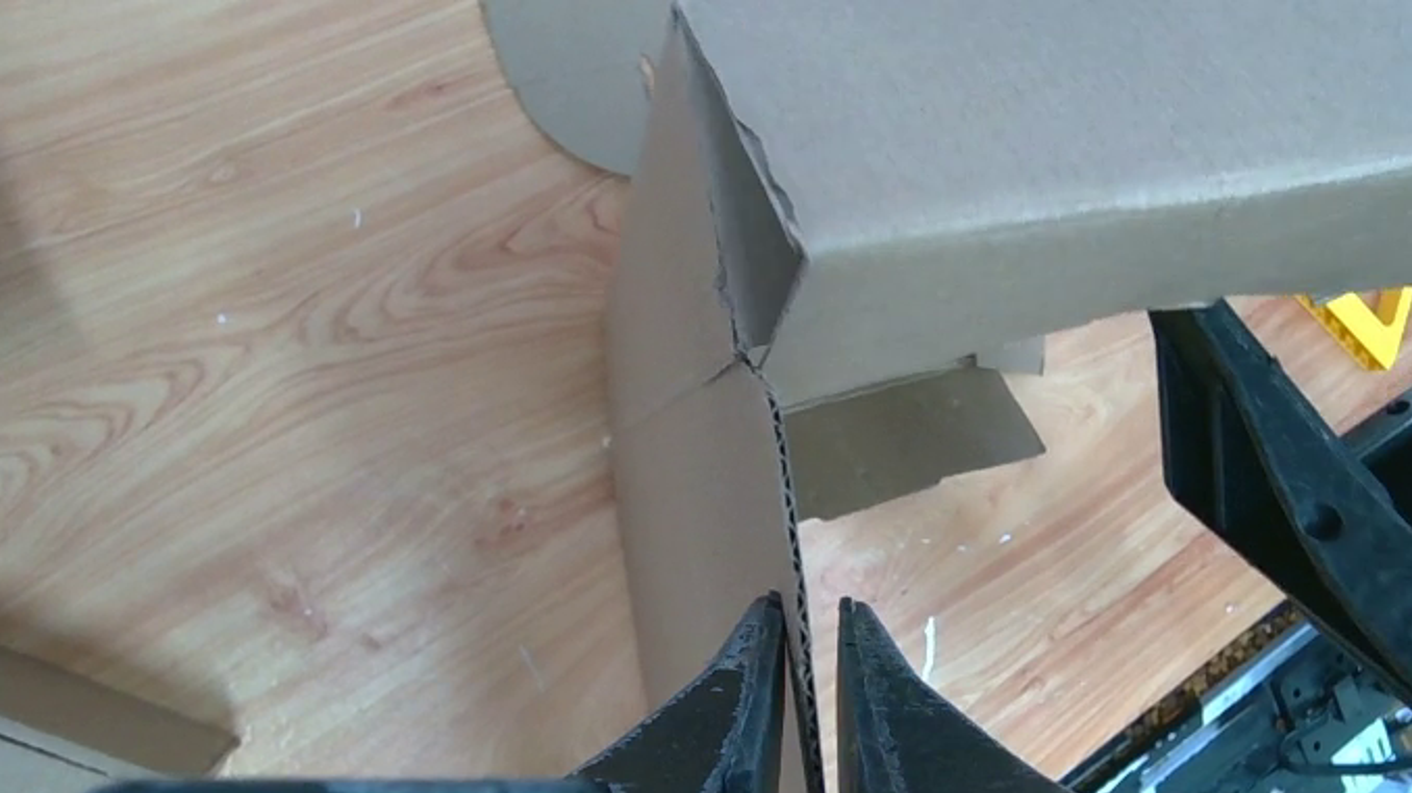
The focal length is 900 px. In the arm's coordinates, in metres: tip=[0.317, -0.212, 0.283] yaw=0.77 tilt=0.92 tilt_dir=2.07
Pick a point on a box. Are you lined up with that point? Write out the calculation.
Box: at (34, 733)
Spot straight below the gripper: (610, 537)
Error right in the picture ≈ -0.188 m
Error up in the picture ≈ -0.060 m
Picture right, in the arm's axes = (cos(yaw), sin(yaw)) = (cos(0.77), sin(0.77)) = (0.718, 0.696)
Picture up, in the arm's axes = (-sin(yaw), cos(yaw)) = (-0.696, 0.718)
Move = error right * picture right + error up * picture up = -0.188 * (0.718, 0.696) + (-0.060) * (-0.696, 0.718) = (-0.093, -0.174) m
Goal = tip + move = (0.317, -0.212) + (-0.093, -0.174) = (0.224, -0.386) m
Length of the move = sqrt((-0.093)^2 + (-0.174)^2) = 0.197 m
Lined up (within 0.02 m)? 0.197 >= 0.02, so no
